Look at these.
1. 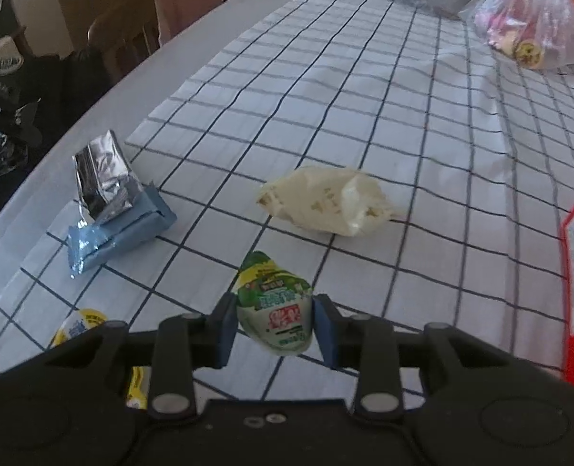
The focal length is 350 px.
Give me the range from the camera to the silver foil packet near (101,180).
about 230 millimeters
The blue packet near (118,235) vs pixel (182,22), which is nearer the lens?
the blue packet near (118,235)
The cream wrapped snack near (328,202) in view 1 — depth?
about 211 millimeters
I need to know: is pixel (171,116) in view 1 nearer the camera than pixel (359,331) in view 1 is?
no
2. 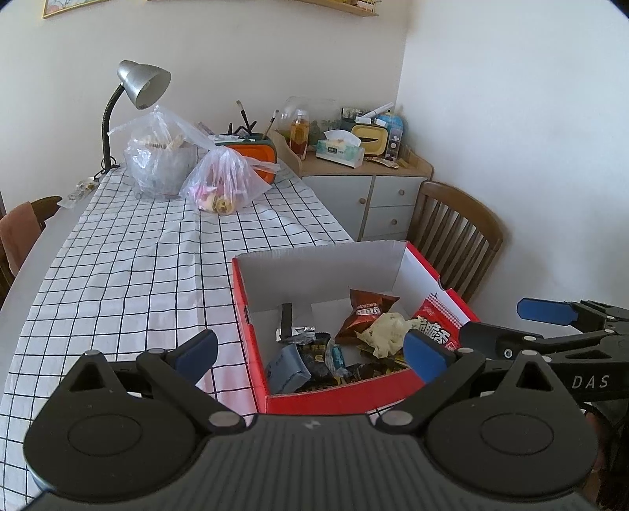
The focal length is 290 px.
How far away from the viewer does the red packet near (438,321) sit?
about 371 millimeters
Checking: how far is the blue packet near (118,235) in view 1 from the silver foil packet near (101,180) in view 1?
about 44 millimeters
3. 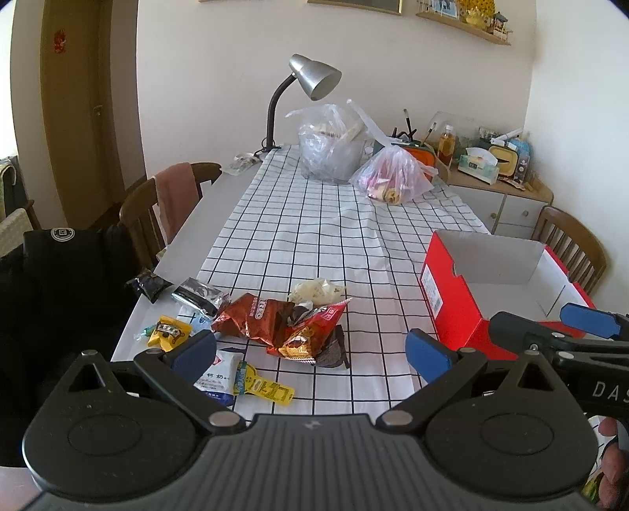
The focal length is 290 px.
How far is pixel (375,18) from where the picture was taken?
about 869 millimeters
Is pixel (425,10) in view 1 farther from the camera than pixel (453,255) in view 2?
no
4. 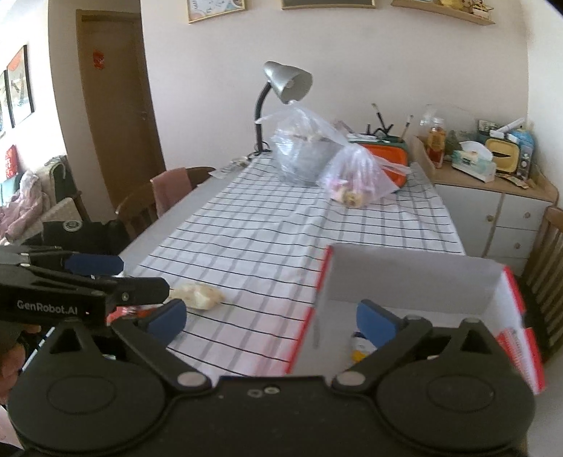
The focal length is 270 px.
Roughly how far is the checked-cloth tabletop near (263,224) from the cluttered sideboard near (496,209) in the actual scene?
about 816 millimeters
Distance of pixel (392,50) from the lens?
about 851 millimeters
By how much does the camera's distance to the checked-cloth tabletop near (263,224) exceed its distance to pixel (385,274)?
about 281 millimeters
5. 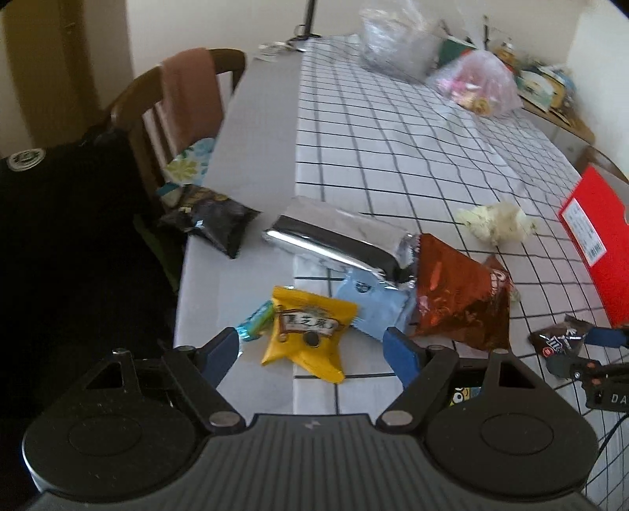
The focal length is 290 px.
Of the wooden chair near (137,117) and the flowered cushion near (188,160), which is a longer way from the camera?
the flowered cushion
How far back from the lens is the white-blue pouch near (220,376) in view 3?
about 318 millimeters
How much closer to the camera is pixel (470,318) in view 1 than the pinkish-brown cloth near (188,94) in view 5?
364 millimeters
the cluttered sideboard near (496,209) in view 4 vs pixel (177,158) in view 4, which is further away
pixel (177,158) in view 4
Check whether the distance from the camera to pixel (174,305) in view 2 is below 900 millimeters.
yes
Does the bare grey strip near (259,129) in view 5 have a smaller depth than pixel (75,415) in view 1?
no
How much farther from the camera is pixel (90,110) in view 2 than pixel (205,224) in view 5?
530 millimeters
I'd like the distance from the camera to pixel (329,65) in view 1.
about 381 millimeters
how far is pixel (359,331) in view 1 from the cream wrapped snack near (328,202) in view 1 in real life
about 125 millimeters
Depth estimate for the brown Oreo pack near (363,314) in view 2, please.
about 400 millimeters
